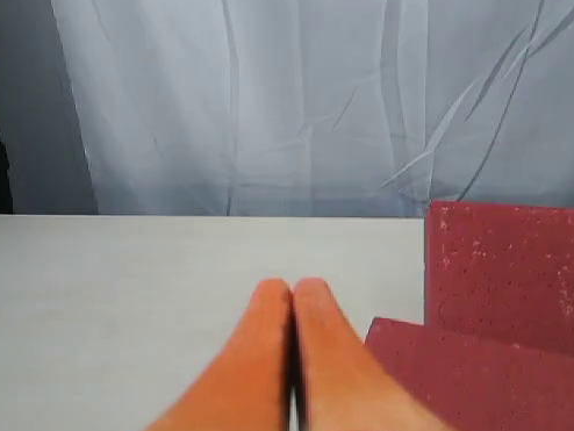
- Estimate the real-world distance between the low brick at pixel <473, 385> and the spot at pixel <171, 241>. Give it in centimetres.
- 37.7 cm
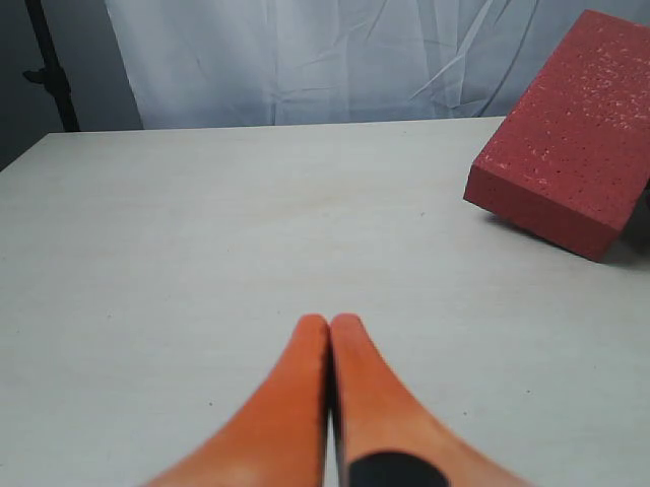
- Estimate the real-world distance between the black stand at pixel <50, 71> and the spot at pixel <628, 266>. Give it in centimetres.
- 73.2 cm
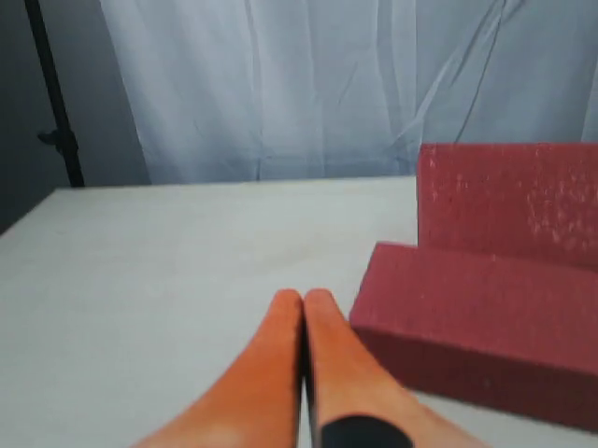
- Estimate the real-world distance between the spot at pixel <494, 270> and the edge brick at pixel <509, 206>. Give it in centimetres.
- 8.4 cm
